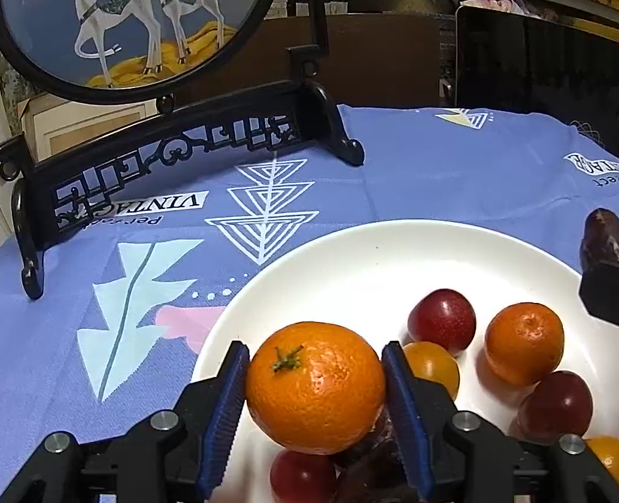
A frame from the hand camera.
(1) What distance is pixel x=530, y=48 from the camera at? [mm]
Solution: 834 millimetres.
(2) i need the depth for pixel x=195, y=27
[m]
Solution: Roughly 0.31 metres.
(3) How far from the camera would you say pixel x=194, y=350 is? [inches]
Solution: Looks like 9 inches.
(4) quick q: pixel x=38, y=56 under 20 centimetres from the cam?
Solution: No.
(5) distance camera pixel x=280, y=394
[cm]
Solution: About 10 centimetres from the camera.
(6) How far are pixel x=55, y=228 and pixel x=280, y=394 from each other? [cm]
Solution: I'd say 36 centimetres.
